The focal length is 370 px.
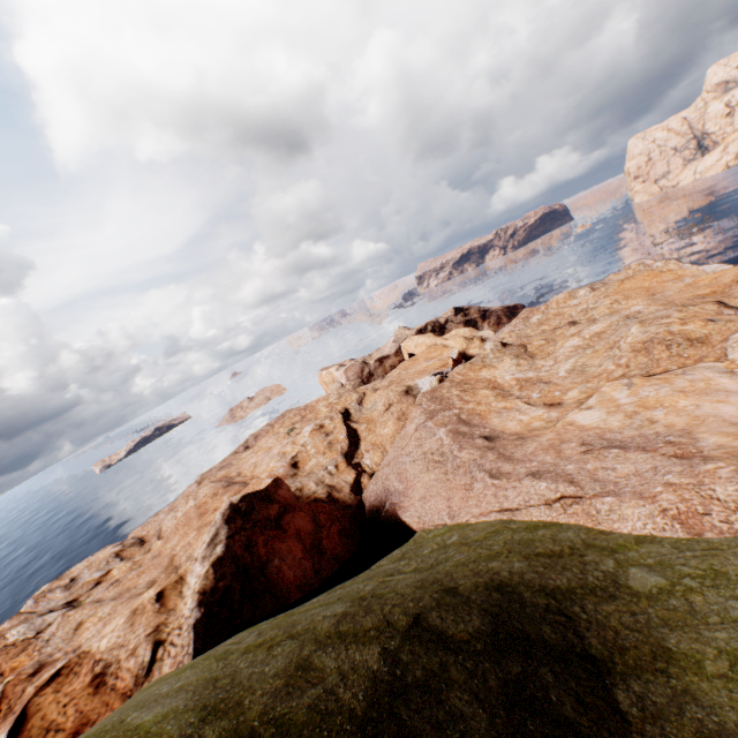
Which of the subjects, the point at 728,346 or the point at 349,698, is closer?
the point at 349,698

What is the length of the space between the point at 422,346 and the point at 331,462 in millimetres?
40478

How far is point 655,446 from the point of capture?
19.0m

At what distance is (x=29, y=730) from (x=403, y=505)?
72.3 ft

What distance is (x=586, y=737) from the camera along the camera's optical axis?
7.56m

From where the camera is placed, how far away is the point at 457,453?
28094mm

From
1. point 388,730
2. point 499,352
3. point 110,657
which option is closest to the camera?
point 388,730

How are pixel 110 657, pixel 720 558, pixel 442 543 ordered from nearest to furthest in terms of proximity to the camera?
pixel 720 558 → pixel 110 657 → pixel 442 543

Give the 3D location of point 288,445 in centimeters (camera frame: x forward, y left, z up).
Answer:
(5097, 1107, -1059)

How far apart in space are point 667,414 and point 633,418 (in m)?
1.60

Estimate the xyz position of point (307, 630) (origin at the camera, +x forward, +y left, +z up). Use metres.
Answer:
(11.05, 1.85, -7.82)

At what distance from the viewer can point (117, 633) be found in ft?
50.2

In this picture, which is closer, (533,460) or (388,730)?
(388,730)

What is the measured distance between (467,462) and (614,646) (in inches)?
647

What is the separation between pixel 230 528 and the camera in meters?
20.5

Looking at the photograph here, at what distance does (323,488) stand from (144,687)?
23250mm

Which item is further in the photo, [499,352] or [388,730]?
[499,352]

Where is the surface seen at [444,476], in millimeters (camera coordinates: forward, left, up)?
(28484, -5830, -8323)

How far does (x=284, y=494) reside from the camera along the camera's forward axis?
27031 mm

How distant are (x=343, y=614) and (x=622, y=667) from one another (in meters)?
7.68

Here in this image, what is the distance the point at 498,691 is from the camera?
827cm

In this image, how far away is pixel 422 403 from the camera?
39156 millimetres

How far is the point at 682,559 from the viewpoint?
13555 millimetres
